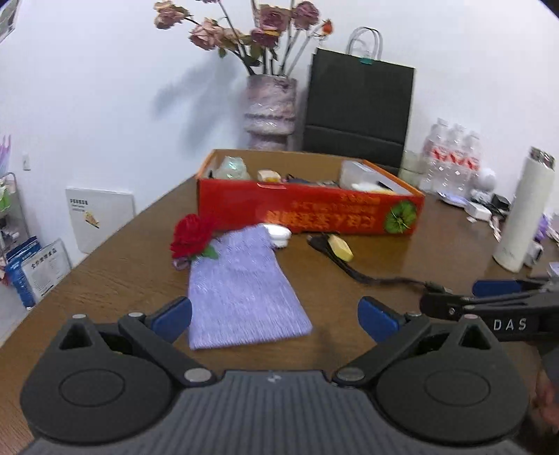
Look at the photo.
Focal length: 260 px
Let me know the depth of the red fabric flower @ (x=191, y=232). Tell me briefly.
About 263 mm from the camera.
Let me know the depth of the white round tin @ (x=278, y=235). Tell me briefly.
About 307 mm from the camera.
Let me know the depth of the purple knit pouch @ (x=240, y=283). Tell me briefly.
About 238 mm from the camera.
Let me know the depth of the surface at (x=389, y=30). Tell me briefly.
About 505 mm from the camera.
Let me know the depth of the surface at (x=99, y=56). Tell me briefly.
About 612 mm from the camera.
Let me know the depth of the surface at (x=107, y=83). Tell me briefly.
About 662 mm from the camera.
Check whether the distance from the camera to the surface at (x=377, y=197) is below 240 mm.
no
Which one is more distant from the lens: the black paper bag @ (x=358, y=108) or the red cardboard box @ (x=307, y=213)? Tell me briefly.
The black paper bag is the farther one.
